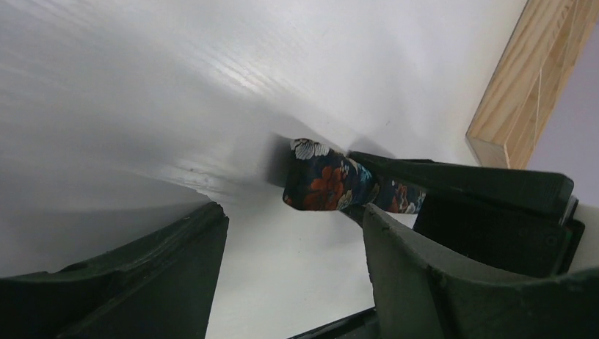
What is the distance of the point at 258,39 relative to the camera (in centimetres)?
13.6

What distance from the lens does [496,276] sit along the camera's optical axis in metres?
0.065

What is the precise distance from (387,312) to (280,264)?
119 mm

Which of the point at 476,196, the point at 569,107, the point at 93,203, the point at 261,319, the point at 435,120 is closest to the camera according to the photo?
the point at 93,203

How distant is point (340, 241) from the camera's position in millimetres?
266

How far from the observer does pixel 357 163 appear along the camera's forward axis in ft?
0.650

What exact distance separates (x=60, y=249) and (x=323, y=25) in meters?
0.147

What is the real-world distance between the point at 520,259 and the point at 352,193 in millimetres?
101

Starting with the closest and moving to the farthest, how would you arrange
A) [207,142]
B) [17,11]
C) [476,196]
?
[17,11]
[207,142]
[476,196]

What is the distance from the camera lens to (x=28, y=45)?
84 millimetres

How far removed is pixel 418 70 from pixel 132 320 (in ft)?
0.847

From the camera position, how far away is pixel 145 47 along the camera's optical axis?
10.5 centimetres

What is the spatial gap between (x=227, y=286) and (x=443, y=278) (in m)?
0.143

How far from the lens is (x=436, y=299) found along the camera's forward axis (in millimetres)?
63

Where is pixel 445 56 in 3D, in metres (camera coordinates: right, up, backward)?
(0.133, 0.103, -0.288)

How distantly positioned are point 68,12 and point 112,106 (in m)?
0.028

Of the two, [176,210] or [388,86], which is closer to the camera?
[176,210]

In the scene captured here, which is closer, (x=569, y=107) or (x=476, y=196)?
(x=476, y=196)

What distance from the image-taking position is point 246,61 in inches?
5.31

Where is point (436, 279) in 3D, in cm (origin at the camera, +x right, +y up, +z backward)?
(2.8, -2.3, -6.5)

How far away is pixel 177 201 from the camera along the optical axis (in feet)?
0.443

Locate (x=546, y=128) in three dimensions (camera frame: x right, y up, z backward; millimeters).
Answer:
(601, 99, -762)
